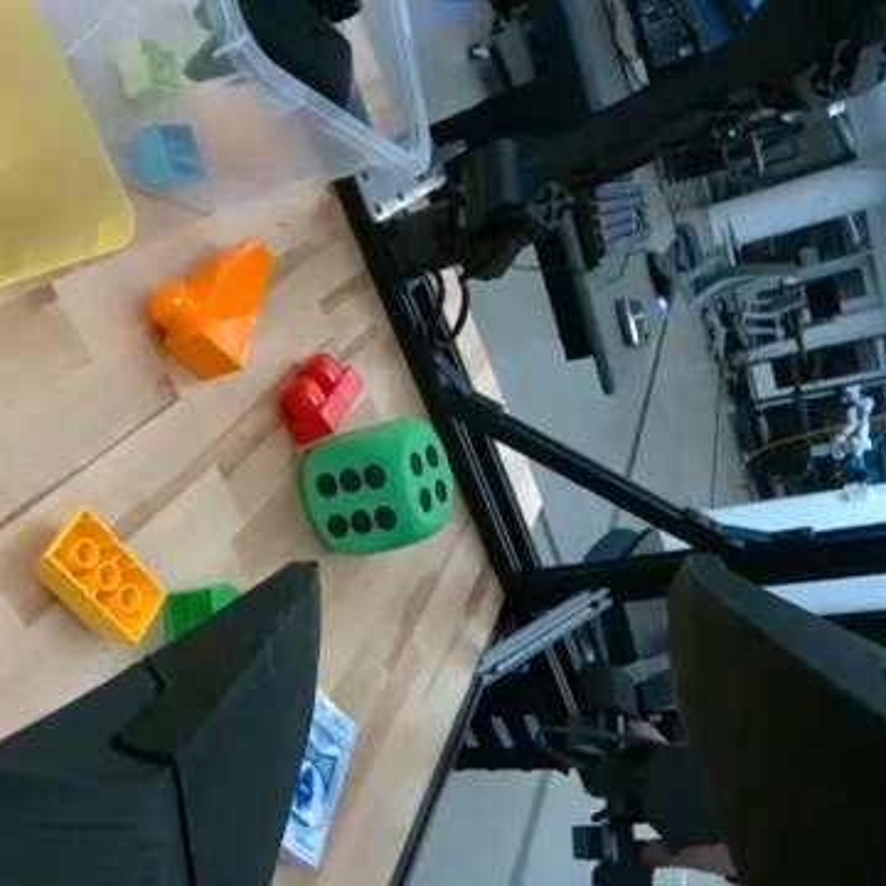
Looking at this photo, which side of the green die at [377, 471] holds the yellow block at [94, 574], right or left?
left
Which side should I shove the yellow block at [94, 574] from, left or right, so it slides out of the frame across the closer side edge?
right
